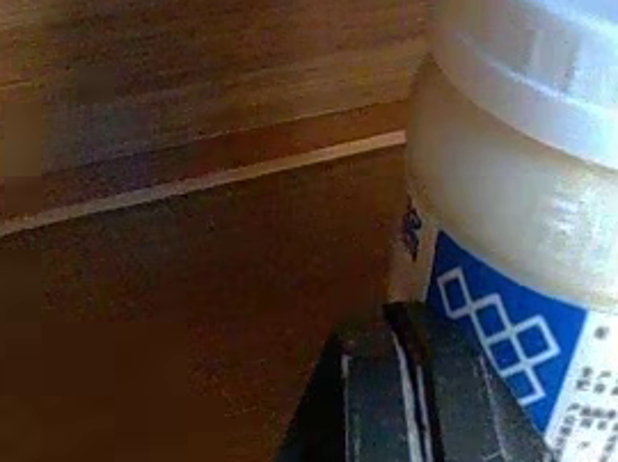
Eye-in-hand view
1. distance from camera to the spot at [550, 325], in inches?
About 4.0 inches.
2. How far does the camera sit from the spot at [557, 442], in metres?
Maybe 0.111 metres.
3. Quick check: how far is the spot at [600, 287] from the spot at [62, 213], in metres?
Straight line: 0.131 metres.
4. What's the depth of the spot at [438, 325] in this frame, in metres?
Depth: 0.096 metres.
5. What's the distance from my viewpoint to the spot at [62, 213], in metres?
Somewhere near 0.197 metres.
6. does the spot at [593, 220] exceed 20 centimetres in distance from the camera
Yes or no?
no
